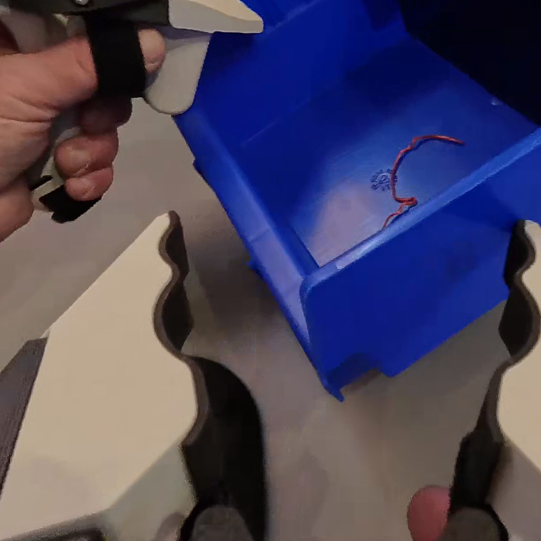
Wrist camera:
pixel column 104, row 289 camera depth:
4.2 in.
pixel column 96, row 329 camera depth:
3.7 in.
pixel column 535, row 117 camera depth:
8.5 in.
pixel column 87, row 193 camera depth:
10.8 in.
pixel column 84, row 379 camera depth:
3.3 in.
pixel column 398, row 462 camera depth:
7.6 in.
